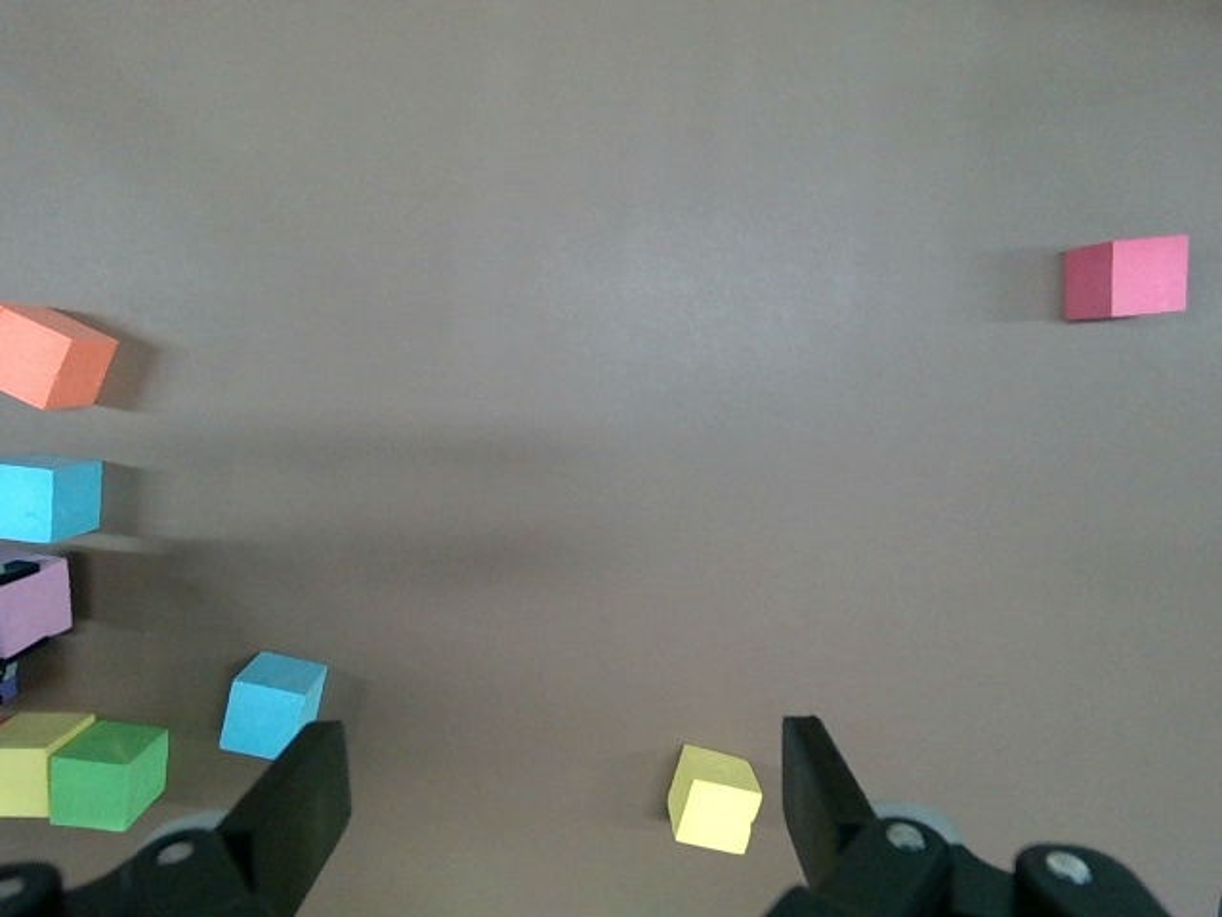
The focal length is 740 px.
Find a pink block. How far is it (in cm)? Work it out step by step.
Position in the image: (1121, 277)
Edges: (1123, 242), (1130, 316)
Span in the image = √((1130 − 1123)² + (316 − 242)²) = 74 px
Physical span ≈ 5.8 cm
Distance = focal length × physical span ÷ span in the image = 740 × 5.8 ÷ 74 = 58.0 cm
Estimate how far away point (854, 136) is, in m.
0.611
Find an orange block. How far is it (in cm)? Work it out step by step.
Position in the image: (52, 358)
Edges: (28, 401), (62, 316)
Span in the image = √((62 − 28)² + (401 − 316)²) = 92 px
Physical span ≈ 7.1 cm
Distance = focal length × physical span ÷ span in the image = 740 × 7.1 ÷ 92 = 57.1 cm
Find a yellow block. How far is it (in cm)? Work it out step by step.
Position in the image: (31, 736)
Edges: (47, 713), (47, 816)
Span in the image = 816 − 713 = 103 px
Physical span ≈ 8.4 cm
Distance = focal length × physical span ÷ span in the image = 740 × 8.4 ÷ 103 = 60.3 cm
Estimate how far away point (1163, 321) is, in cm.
64.1
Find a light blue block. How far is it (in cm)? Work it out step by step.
Position in the image: (277, 688)
Edges: (262, 757), (283, 656)
Span in the image = √((283 − 262)² + (757 − 656)²) = 103 px
Physical span ≈ 8.2 cm
Distance = focal length × physical span ÷ span in the image = 740 × 8.2 ÷ 103 = 58.9 cm
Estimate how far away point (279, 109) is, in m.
0.588
